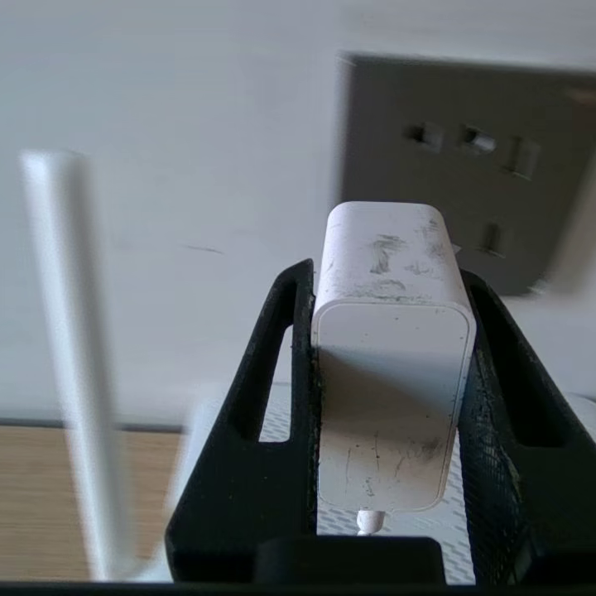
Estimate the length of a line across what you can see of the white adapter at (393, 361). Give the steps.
Physical span: about 2.8 cm
Edge pixels: (318, 361), (471, 361)
Span in the image = 471 - 318 = 153 px
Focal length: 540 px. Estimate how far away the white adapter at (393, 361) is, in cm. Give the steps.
Depth = focal length * physical span / span in the image = 540 * 2.8 / 153 = 9.9 cm
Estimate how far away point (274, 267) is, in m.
0.221
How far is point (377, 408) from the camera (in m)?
0.105
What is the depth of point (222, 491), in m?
0.072
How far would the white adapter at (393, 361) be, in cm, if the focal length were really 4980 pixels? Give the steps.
Depth = focal length * physical span / span in the image = 4980 * 2.8 / 153 = 91.1 cm
